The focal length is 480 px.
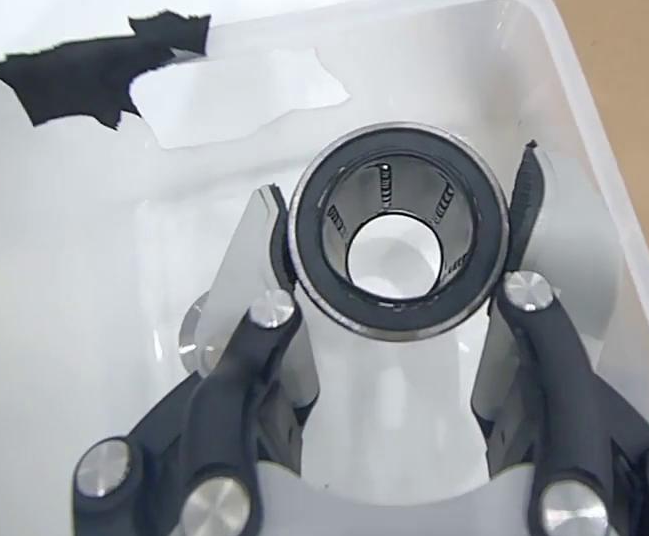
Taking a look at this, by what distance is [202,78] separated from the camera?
167 mm

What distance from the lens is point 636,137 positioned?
218 mm

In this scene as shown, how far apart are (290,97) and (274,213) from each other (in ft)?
0.297

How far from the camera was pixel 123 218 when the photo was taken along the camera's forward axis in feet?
0.820

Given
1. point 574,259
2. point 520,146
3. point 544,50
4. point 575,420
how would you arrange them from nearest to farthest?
point 575,420
point 574,259
point 544,50
point 520,146

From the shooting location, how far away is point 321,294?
0.108 meters

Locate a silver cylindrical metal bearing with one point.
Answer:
[392,184]

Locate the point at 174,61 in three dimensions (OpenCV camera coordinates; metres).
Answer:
(-0.050, -0.066, 0.157)

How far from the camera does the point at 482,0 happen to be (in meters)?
0.142

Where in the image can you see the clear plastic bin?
(592, 127)

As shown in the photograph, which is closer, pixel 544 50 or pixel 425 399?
pixel 544 50

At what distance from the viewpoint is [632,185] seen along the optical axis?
0.215 meters

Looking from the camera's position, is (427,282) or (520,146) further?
(427,282)

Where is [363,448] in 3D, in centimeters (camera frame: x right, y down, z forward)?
(1.6, 7.7, 22.2)

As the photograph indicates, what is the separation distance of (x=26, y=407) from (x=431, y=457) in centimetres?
15.1

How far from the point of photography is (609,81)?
224mm

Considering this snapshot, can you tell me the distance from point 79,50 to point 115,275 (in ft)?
0.391

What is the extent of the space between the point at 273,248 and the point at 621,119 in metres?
0.211

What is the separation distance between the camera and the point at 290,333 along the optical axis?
90mm
